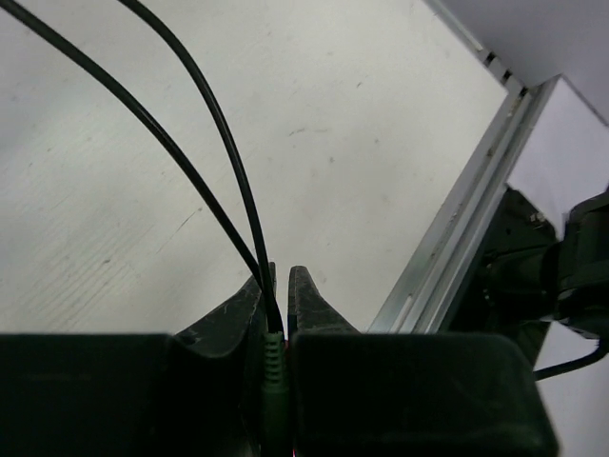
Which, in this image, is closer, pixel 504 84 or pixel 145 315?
pixel 145 315

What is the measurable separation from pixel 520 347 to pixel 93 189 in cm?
37.2

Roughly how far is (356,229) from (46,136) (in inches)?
8.69

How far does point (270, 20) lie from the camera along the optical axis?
308 millimetres

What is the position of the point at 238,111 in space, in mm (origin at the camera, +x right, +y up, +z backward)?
(-44, 90, -280)

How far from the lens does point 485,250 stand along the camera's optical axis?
0.33m

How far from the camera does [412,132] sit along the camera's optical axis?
0.34 m

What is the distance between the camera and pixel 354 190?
11.96 inches

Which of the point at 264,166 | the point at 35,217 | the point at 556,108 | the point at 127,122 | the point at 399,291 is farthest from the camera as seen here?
the point at 556,108

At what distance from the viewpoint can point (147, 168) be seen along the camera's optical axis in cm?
24.7

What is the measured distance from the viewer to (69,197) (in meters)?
0.23

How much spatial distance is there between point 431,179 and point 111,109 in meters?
0.26

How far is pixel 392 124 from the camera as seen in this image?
0.33 metres

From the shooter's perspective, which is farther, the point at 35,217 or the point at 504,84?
the point at 504,84

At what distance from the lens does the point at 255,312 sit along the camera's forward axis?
3.83 inches

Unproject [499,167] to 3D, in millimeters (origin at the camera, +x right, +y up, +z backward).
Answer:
(207, 67, -381)

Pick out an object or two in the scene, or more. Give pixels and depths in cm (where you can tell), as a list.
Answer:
- metal rail (457, 228): 34.2 cm
- thin black cord (214, 108)

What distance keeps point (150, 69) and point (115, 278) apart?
0.482ft
